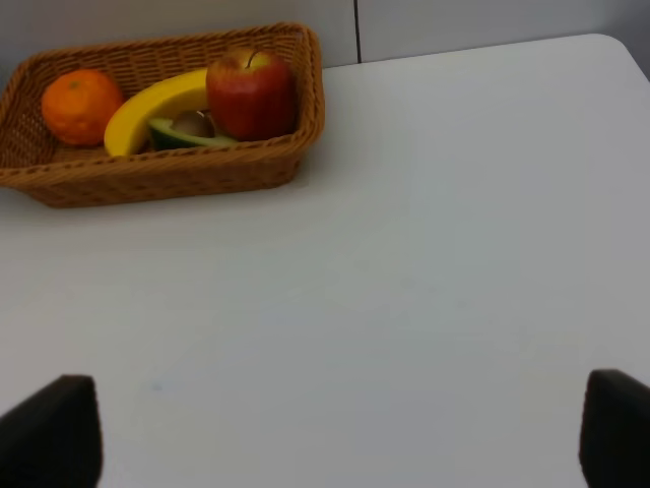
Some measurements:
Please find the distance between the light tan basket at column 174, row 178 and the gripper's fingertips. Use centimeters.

42.0 centimetres.

